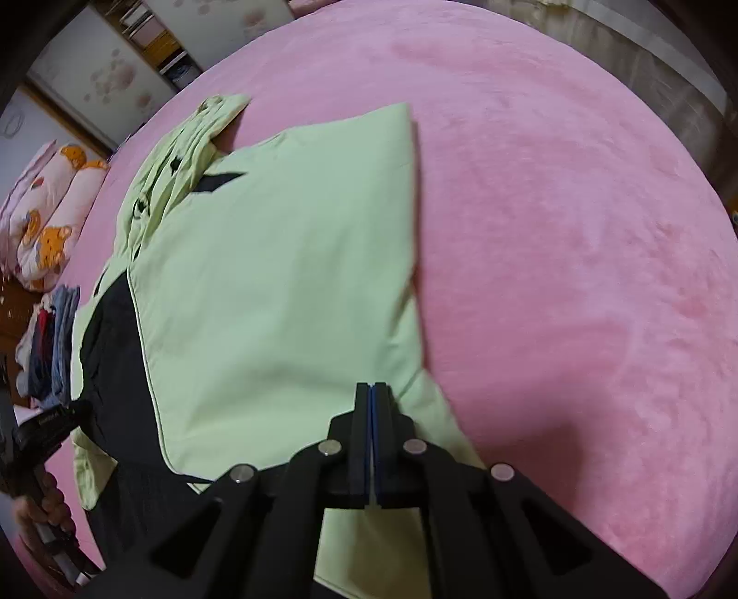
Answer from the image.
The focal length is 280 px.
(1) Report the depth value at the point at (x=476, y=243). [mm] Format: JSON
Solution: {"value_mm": 138}
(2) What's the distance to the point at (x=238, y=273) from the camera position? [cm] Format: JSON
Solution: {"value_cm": 17.5}
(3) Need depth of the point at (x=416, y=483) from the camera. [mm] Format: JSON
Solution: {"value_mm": 67}
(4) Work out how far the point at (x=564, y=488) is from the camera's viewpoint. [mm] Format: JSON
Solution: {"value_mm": 92}
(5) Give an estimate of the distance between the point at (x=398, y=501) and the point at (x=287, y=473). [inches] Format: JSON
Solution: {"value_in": 1.2}
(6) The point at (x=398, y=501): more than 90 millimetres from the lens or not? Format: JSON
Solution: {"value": false}
